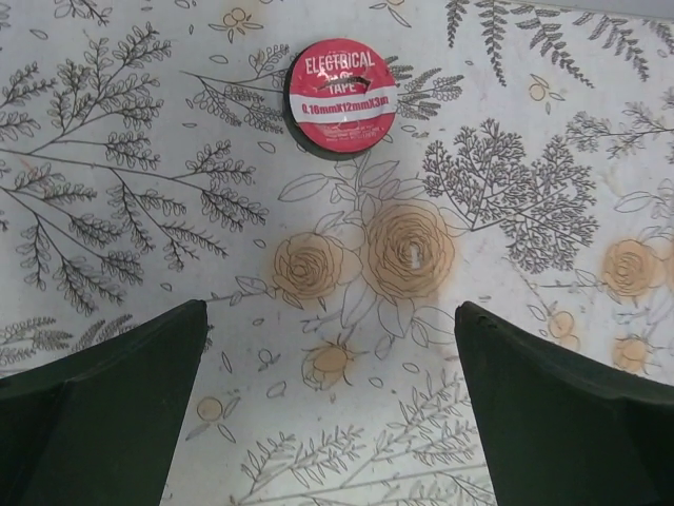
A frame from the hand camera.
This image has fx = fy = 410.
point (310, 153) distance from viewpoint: 6.2 in
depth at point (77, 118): 5.6 in
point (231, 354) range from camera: 6.1 in
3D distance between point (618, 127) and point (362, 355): 6.1 in
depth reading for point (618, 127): 7.2 in
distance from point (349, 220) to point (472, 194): 2.1 in
